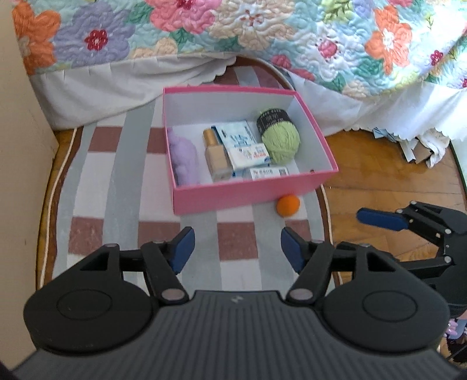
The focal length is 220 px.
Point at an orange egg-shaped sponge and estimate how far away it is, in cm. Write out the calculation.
Location: (287, 205)
Edges: (285, 195), (290, 216)
Size in pixels = √((290 − 285)² + (216 − 195)²) = 22 px
Real size ≈ 4.0 cm
Distance = focal length × real size / size in pixels = 220 × 4.0 / 22 = 40.0 cm
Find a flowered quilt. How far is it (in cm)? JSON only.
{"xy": [357, 48], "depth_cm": 31.5}
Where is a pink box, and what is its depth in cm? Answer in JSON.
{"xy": [192, 110], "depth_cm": 41.3}
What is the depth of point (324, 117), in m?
0.49
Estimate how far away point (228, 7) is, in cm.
29.3
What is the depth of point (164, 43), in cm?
36.9
